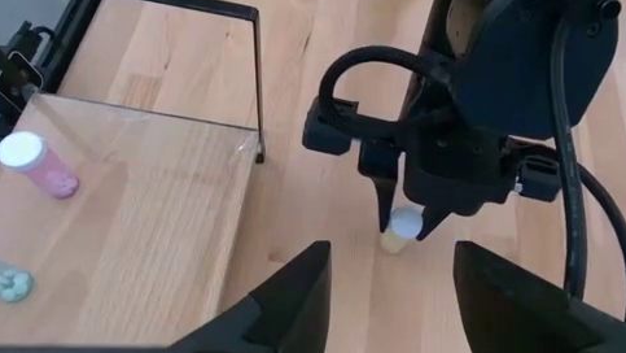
If this image had been mistakenly mirrored left-to-right, on which side of the pink bottle at (x=27, y=155) would the yellowish bottle at (x=405, y=226) appear, right or left? Answer: left
Numbering them 1 and 2 from the left in this photo, which gets number 1, the pink bottle at (x=27, y=155) or the yellowish bottle at (x=405, y=226)? Answer: the pink bottle
